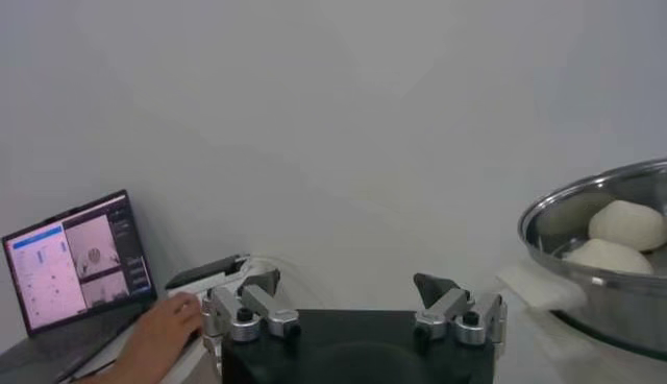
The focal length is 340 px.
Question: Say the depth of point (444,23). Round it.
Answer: Depth: 23 in.

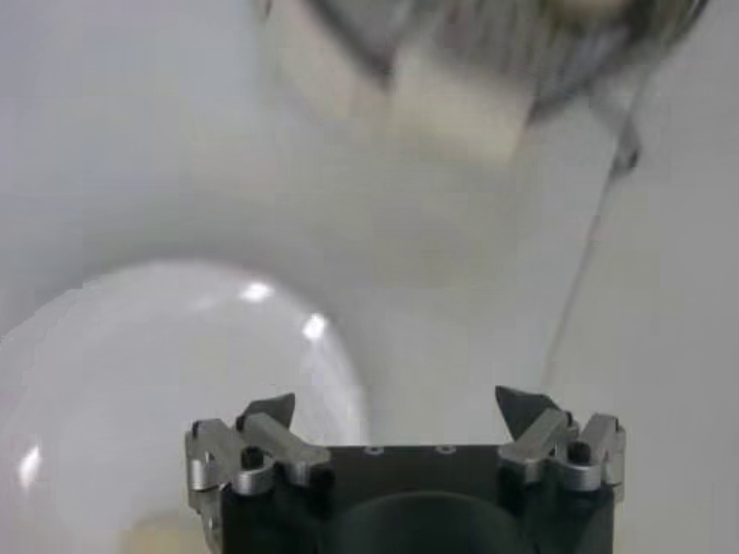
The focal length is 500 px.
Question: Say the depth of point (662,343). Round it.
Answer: Depth: 17 in.

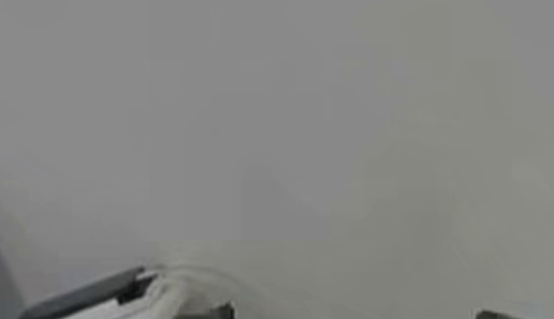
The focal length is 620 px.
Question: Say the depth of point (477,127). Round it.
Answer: Depth: 25 in.

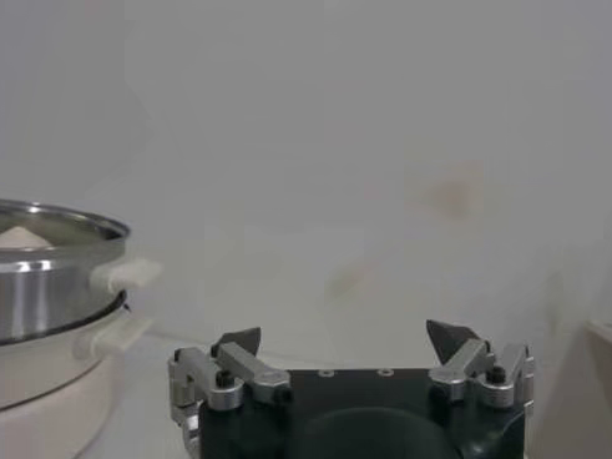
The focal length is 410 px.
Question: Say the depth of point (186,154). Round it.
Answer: Depth: 28 in.

